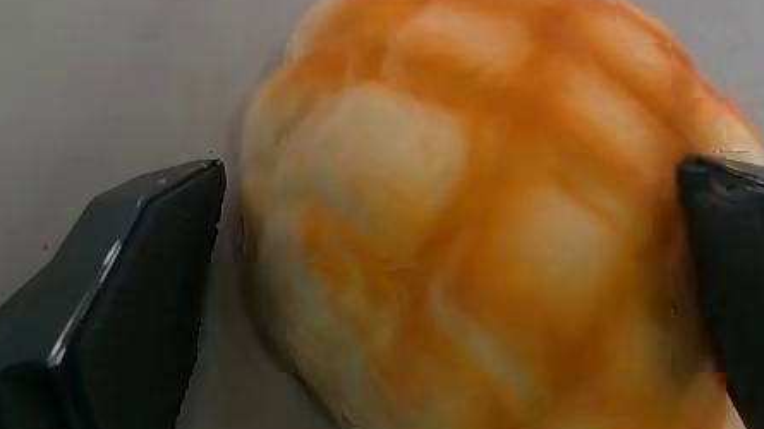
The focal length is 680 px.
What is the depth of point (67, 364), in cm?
5.9
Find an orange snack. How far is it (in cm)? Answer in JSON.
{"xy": [493, 213], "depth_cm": 7.4}
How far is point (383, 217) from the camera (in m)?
0.07
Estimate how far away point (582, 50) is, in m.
0.09
